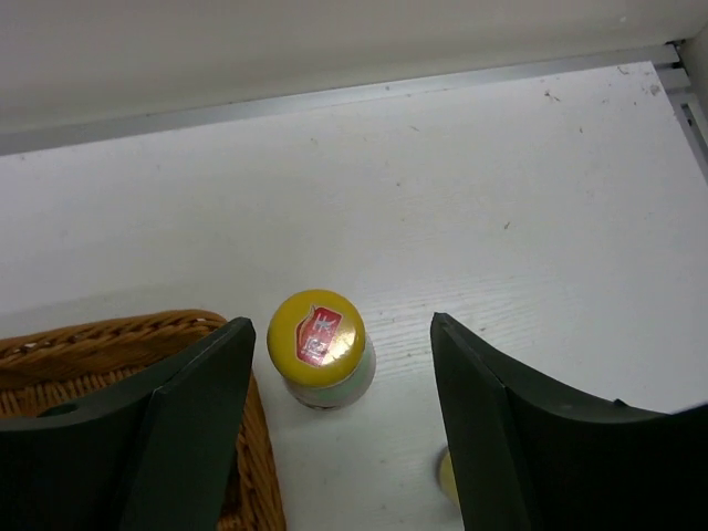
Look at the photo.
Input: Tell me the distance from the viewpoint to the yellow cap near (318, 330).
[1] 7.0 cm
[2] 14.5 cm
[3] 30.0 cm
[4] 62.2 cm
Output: 2
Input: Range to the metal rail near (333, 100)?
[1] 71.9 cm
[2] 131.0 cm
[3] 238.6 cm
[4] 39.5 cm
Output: 4
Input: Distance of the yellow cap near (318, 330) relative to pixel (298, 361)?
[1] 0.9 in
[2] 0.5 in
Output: 2
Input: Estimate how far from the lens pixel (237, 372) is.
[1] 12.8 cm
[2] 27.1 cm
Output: 1
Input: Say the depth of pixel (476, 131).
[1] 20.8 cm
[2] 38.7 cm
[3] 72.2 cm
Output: 2
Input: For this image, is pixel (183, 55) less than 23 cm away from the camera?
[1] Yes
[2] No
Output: 2
